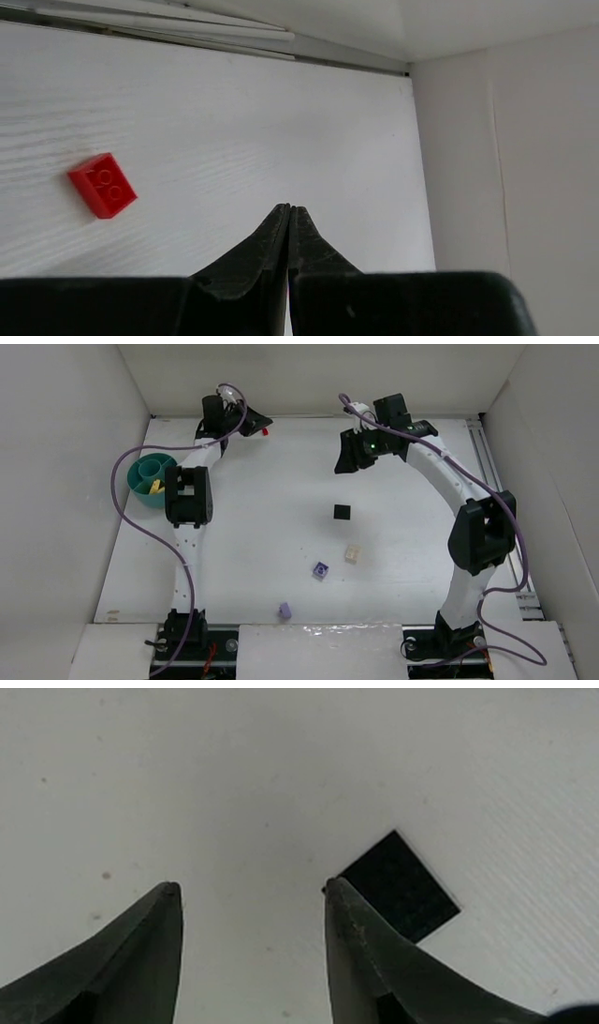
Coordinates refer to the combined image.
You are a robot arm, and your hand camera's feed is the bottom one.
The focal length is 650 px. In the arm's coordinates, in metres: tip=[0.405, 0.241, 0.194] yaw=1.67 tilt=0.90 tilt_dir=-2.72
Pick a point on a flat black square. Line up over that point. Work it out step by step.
Flat black square: at (399, 886)
Where the gripper would land: (401, 842)
Offset right in the image ≈ -0.001 m
Offset up in the image ≈ -0.021 m
Image right, in the arm's axes = (cos(yaw), sin(yaw)) = (cos(1.67), sin(1.67)) = (-0.099, 0.995)
Image up, in the arm's axes = (-sin(yaw), cos(yaw)) = (-0.995, -0.099)
Move = offset right * image right + offset up * image up = -0.001 * (-0.099, 0.995) + (-0.021) * (-0.995, -0.099) = (0.021, 0.001) m
Target = tip + move = (0.405, 0.241) + (0.021, 0.001) = (0.426, 0.242) m
Distance to move = sqrt(0.021^2 + 0.001^2) = 0.021 m
Lined up already (within 0.02 m)? 0.021 >= 0.02, so no
